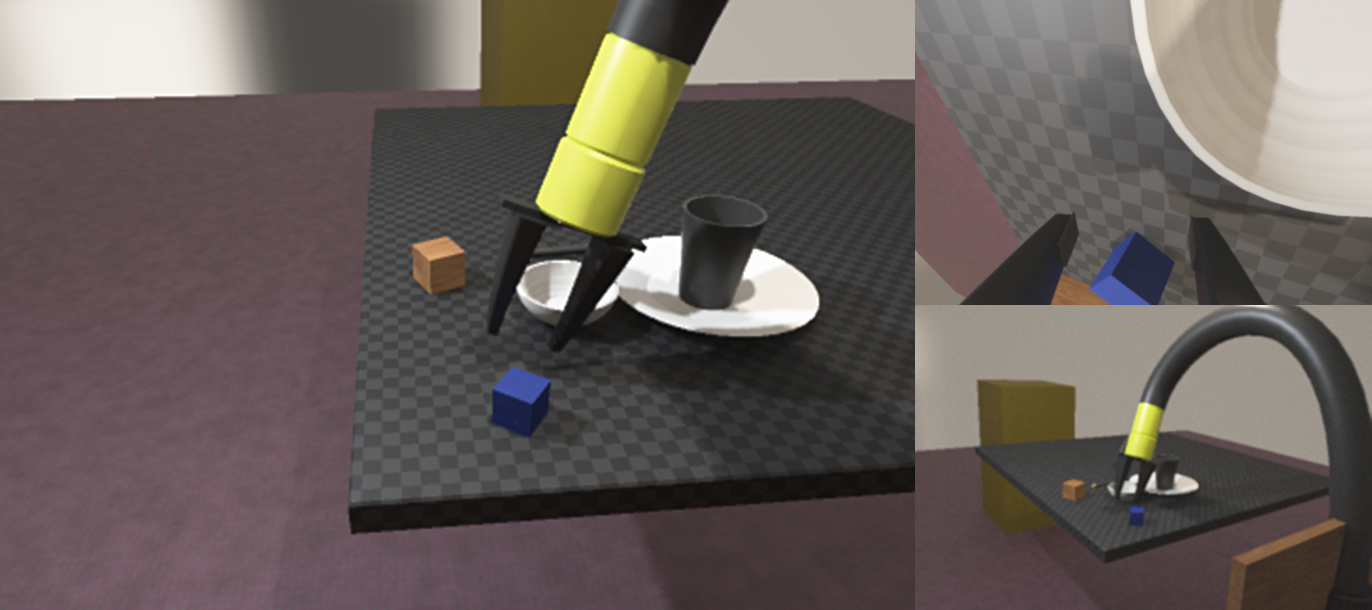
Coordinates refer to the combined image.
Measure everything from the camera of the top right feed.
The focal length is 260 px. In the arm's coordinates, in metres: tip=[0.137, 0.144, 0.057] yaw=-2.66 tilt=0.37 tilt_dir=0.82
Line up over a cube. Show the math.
Cube: pixel (1133, 277)
Going straight down, the gripper lands at: (1157, 185)
Gap right in the picture ~ -0.004 m
Gap up in the picture ~ -0.046 m
Picture right, in the arm's axes = (cos(yaw), sin(yaw)) = (cos(-2.66), sin(-2.66)) = (-0.886, -0.463)
Picture up, in the arm's axes = (-sin(yaw), cos(yaw)) = (0.463, -0.886)
Move = gap right * picture right + gap up * picture up = -0.004 * (-0.886, -0.463) + (-0.046) * (0.463, -0.886) = (-0.018, 0.043) m
New position = tip + move = (0.137, 0.144) + (-0.018, 0.043) = (0.119, 0.187) m
Distance to move = sqrt((-0.018)**2 + 0.043**2) = 0.047 m
Already lined up (within 0.02 m)? 0.047 >= 0.02, so no
